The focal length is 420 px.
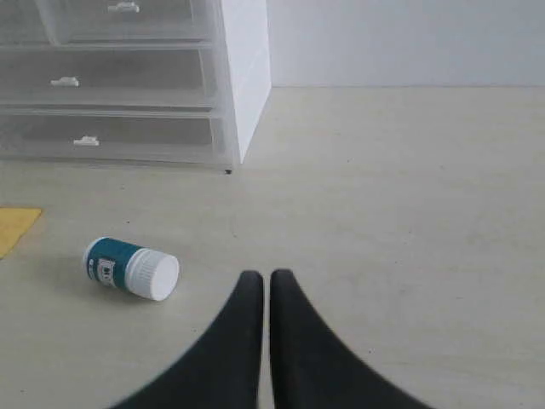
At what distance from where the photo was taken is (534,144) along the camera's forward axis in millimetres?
483

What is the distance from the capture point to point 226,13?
40.4 centimetres

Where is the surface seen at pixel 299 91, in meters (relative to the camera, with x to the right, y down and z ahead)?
(0.044, -0.149, 0.658)

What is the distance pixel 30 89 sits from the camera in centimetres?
46.8

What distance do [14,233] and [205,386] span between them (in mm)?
422

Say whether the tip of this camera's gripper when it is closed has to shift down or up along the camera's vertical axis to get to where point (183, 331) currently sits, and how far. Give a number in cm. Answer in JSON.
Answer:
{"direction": "down", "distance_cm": 7.5}

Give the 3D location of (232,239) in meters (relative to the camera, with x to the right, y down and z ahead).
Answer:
(-0.035, 0.048, 0.389)

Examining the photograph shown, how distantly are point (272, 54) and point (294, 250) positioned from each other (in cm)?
37.9

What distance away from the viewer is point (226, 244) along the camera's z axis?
0.38m

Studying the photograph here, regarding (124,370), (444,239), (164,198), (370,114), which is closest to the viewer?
(124,370)

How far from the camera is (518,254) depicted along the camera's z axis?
1.141 feet

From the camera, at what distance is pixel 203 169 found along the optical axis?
0.49 m

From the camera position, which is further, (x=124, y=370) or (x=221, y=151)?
(x=221, y=151)

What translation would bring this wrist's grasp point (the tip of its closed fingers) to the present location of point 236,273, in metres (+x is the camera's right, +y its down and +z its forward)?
(-0.029, 0.041, 0.232)

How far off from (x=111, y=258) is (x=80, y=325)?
5.4cm

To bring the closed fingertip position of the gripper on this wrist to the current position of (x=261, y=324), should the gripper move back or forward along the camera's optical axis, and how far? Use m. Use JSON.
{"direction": "back", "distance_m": 0.034}

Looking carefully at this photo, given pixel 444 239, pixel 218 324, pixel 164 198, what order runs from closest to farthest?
pixel 218 324 → pixel 444 239 → pixel 164 198

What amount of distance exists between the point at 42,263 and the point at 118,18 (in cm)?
23.9

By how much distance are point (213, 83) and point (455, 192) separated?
0.27 meters

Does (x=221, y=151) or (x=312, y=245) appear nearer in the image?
(x=312, y=245)

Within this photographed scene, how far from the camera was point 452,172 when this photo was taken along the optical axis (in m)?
0.45

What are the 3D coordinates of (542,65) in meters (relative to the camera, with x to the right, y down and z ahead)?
(0.379, -0.170, 0.592)

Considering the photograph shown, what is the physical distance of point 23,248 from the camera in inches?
15.72

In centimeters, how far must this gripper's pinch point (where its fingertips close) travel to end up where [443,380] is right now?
20.3

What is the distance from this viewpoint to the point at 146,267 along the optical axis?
321 millimetres

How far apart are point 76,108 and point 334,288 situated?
13.50 inches

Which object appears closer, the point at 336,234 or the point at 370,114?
the point at 336,234
